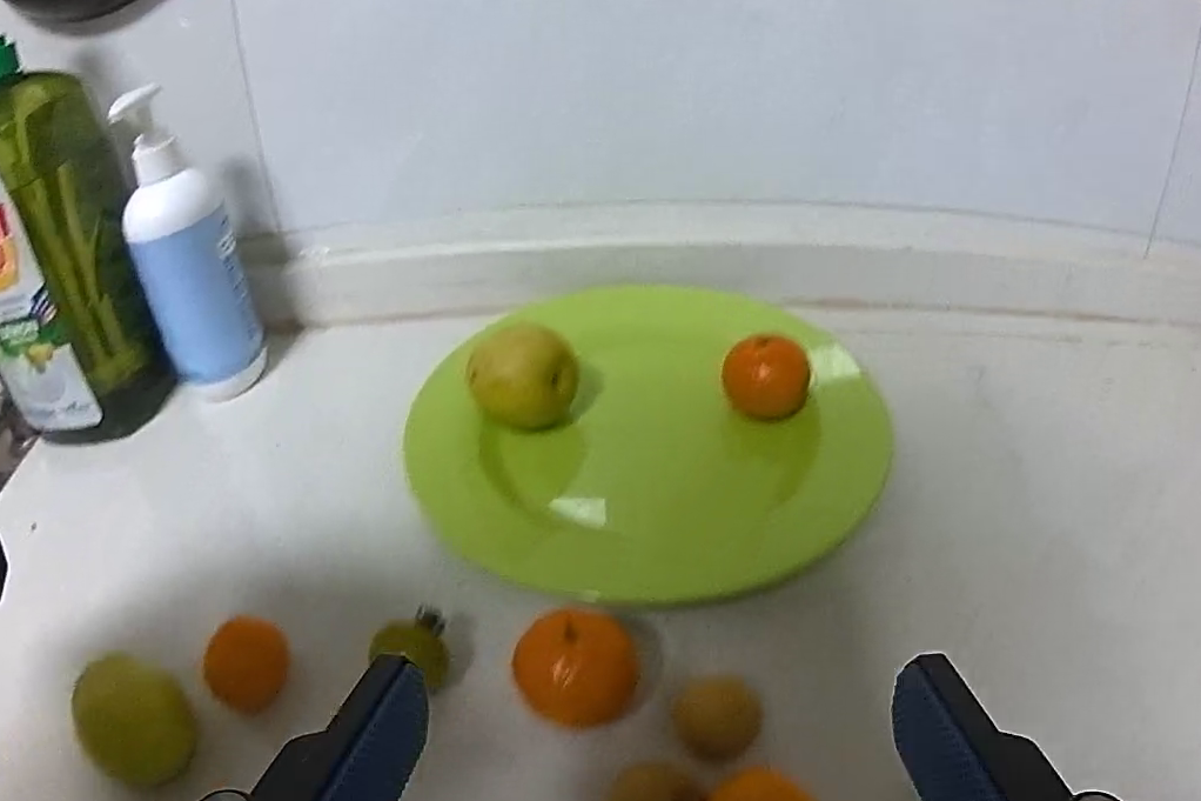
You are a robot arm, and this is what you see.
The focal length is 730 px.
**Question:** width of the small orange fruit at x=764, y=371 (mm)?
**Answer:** 41 millimeters

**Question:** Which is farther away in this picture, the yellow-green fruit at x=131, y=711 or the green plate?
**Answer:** The green plate

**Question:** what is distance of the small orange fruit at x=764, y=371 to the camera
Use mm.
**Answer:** 326 millimeters

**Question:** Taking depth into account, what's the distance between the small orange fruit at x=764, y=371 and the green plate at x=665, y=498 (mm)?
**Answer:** 74 millimeters

